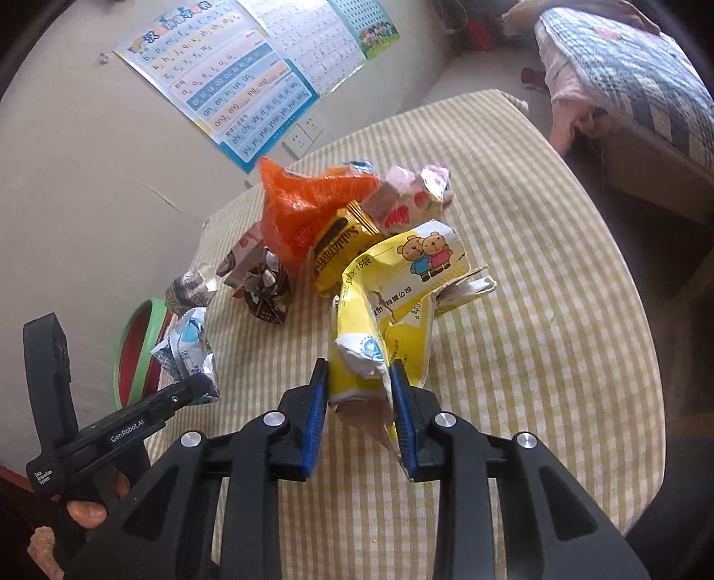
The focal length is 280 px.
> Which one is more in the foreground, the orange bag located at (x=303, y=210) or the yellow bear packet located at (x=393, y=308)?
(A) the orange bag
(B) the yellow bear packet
B
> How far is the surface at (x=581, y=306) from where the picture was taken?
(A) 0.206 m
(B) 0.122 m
B
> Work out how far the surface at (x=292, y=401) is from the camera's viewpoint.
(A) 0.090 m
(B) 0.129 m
A
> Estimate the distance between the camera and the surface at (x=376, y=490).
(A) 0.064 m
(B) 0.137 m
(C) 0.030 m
B
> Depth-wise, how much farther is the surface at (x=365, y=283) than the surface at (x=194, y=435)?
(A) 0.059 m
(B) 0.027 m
A
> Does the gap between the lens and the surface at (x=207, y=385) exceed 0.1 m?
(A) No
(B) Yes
B
